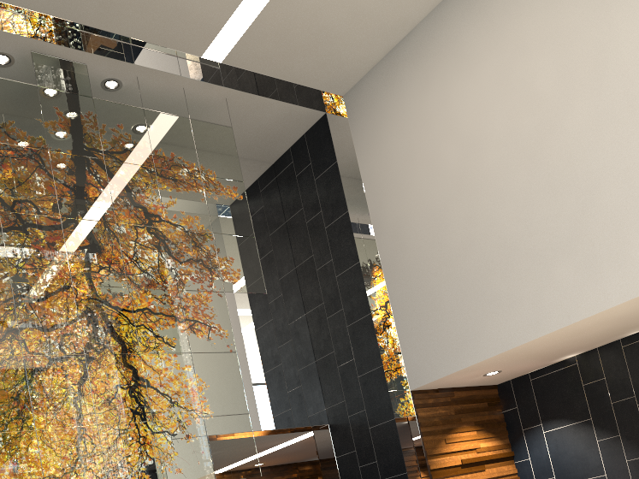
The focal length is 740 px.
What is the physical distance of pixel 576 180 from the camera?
5854 mm

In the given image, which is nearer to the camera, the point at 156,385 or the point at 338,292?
the point at 156,385

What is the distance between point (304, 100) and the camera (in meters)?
8.16

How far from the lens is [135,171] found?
6839 mm

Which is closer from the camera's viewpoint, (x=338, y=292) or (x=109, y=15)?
(x=109, y=15)

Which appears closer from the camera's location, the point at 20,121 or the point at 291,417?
the point at 20,121

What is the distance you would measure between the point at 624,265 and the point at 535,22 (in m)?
2.11

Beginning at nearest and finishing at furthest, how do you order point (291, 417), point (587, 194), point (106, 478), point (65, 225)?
point (106, 478) → point (587, 194) → point (65, 225) → point (291, 417)

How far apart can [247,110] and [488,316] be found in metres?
3.36

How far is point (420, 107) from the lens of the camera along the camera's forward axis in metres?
7.31

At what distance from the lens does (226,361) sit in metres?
6.50

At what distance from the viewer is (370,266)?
767 centimetres

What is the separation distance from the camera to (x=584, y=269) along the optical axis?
224 inches

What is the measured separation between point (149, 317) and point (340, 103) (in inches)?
128

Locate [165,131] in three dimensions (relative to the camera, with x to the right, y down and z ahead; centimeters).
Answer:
(-137, -92, 723)

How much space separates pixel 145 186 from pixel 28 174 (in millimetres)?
973

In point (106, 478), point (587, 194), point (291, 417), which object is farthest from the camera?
point (291, 417)

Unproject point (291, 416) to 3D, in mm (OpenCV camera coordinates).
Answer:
(-316, 1854, 7752)

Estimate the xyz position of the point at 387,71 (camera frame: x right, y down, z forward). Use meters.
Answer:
(0.66, -1.54, 7.72)

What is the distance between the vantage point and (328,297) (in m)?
8.19

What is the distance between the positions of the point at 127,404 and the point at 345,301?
9.41ft

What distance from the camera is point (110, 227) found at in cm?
644

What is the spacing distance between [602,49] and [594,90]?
0.28 m
